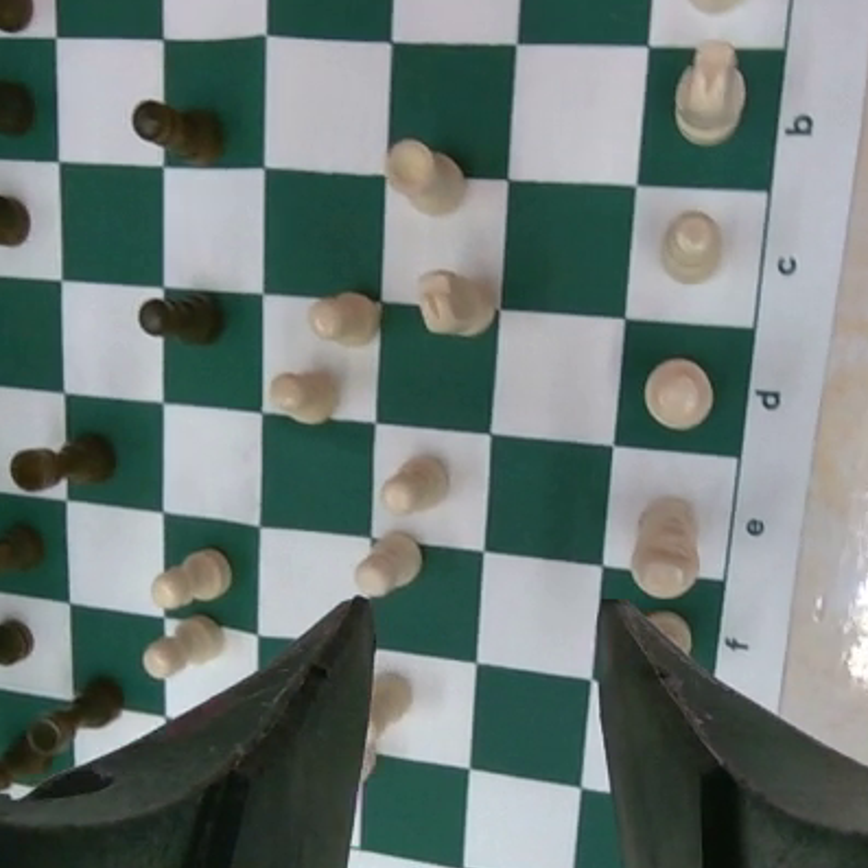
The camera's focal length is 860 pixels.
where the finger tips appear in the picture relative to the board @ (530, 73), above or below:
Below.
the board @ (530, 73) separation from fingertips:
6.7 in.
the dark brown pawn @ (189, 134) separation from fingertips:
7.2 in.
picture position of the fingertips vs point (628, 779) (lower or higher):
Higher.
